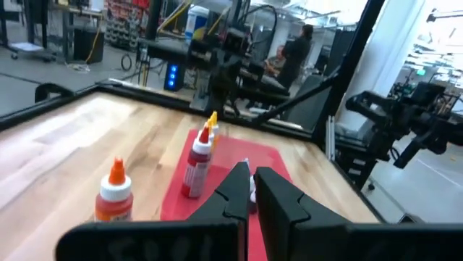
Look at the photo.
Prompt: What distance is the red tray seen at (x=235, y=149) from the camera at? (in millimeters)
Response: Estimated at 505 mm.

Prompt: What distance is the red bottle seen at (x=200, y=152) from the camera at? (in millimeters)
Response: Estimated at 362 mm.

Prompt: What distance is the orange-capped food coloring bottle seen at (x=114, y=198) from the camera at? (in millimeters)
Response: Estimated at 226 mm.

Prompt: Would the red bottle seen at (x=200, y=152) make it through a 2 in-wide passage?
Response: yes

